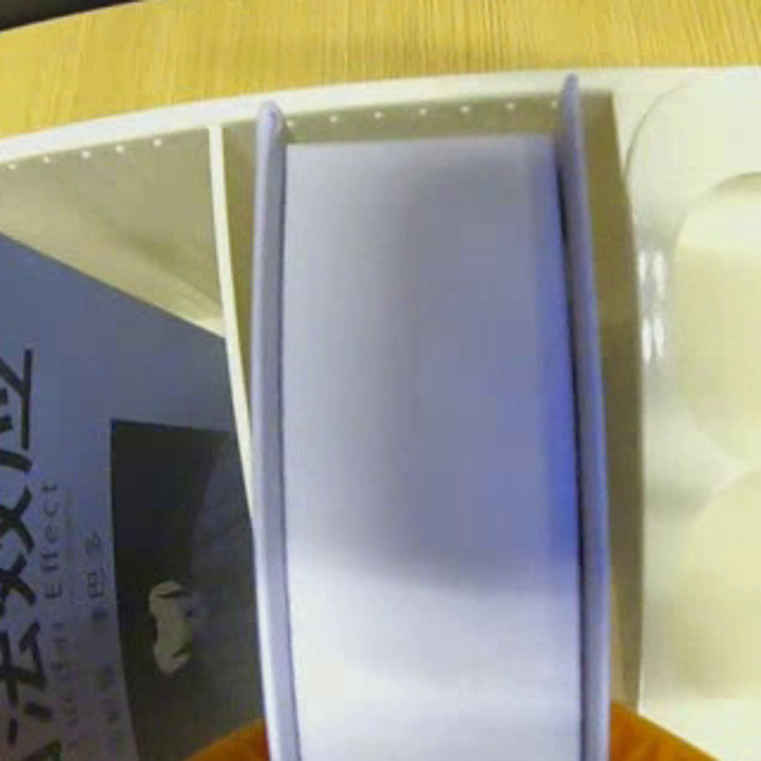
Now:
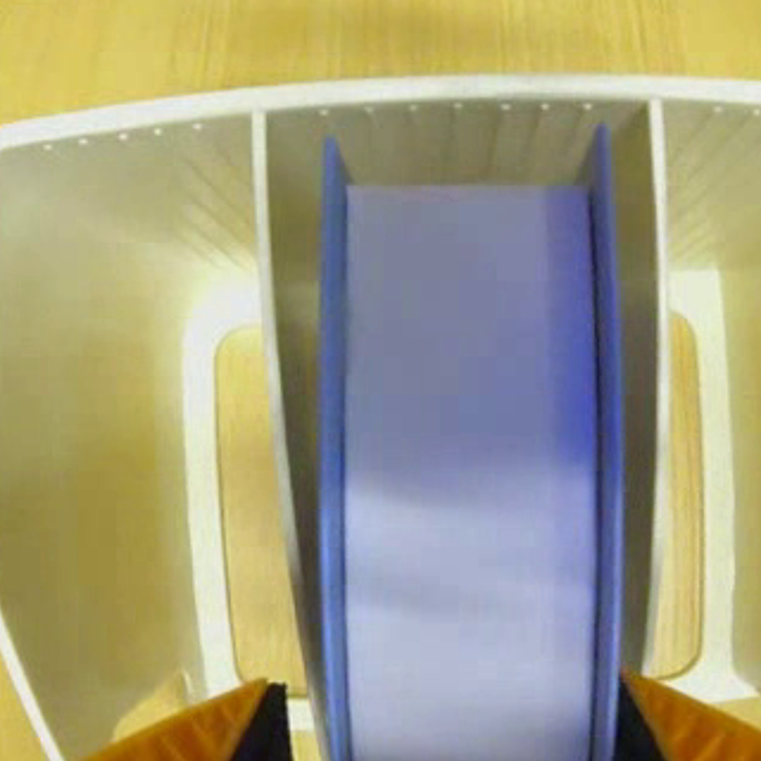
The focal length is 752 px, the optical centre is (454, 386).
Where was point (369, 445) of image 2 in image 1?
moved
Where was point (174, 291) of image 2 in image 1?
hidden
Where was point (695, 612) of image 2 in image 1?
hidden
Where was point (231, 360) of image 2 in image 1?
hidden
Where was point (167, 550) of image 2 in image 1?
hidden
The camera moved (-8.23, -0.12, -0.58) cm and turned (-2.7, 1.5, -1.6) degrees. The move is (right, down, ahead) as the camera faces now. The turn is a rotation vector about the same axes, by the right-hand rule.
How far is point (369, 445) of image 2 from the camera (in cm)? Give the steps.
Same point in image 1: it moved, so can't triangulate
Depth by eye ≈ 8.3 cm
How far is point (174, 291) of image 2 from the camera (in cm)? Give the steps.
Same point in image 1: hidden, so can't triangulate
Depth by eye ≈ 25.2 cm
